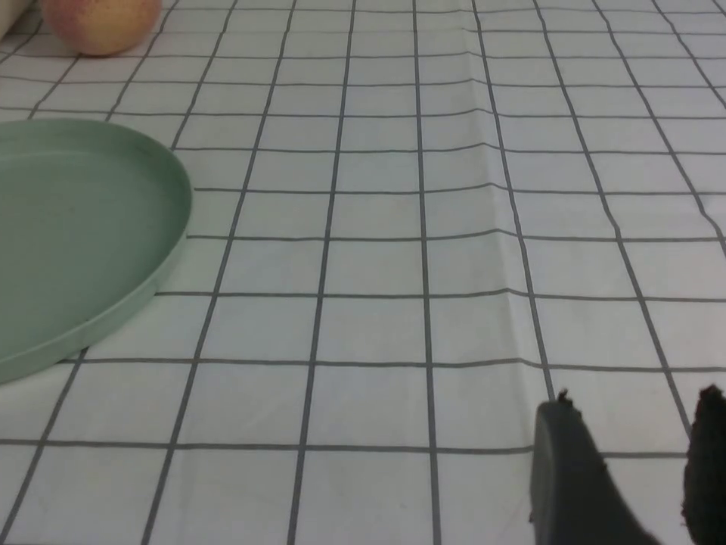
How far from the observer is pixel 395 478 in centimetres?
24.1

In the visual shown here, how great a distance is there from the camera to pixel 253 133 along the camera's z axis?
417mm

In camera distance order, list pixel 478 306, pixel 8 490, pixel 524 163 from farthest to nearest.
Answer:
pixel 524 163 → pixel 478 306 → pixel 8 490

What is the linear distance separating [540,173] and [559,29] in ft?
0.623

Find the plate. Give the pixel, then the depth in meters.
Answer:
(20,250), 0.333 meters

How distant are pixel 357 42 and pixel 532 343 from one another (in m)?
0.304

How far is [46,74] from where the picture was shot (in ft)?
1.567

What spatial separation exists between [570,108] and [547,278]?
160mm

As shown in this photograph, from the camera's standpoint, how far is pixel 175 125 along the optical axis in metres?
0.425

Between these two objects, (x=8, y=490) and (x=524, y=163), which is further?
(x=524, y=163)

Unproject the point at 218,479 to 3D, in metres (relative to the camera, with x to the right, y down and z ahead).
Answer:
(-0.051, 0.074, 0.243)

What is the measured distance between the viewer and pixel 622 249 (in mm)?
328

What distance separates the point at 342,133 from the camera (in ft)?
1.358

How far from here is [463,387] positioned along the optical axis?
0.269m

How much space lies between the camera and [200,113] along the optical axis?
0.436 m

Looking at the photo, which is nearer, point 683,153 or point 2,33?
point 683,153

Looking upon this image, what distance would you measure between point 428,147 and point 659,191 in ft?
0.416

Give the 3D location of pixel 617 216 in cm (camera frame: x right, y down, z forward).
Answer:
(12.8, -2.8, 34.6)
